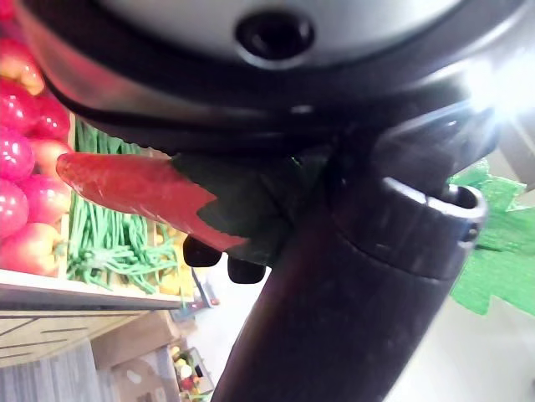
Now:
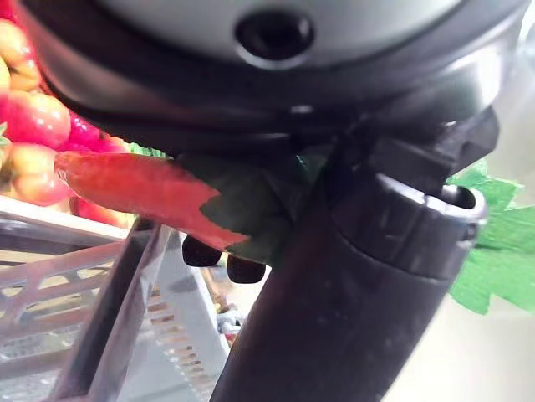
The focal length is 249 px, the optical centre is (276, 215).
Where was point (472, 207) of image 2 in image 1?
on the gripper
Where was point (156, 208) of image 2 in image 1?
moved
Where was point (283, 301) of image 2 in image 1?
on the gripper
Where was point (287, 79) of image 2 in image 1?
on the gripper
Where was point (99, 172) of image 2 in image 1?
moved
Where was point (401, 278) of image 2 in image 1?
on the gripper
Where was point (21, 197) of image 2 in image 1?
out of view
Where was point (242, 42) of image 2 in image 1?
on the gripper
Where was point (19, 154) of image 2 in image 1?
out of view
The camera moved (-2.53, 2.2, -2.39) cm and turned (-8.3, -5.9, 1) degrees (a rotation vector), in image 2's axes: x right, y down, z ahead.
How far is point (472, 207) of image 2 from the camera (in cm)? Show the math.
Same point in image 1: it moves with the camera, so can't triangulate
Depth ≈ 5.6 cm
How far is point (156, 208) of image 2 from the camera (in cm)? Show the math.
Same point in image 1: it moved, so can't triangulate
Depth ≈ 8.5 cm
